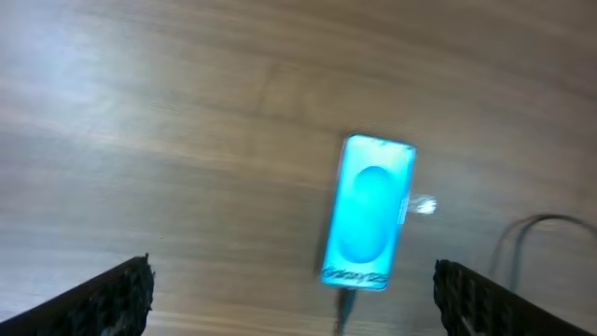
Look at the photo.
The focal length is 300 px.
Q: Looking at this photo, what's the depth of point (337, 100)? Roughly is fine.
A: 28 centimeters
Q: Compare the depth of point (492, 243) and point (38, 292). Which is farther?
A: point (492, 243)
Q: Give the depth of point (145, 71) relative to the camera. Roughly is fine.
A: 25 centimeters
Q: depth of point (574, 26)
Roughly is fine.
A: 32 centimeters
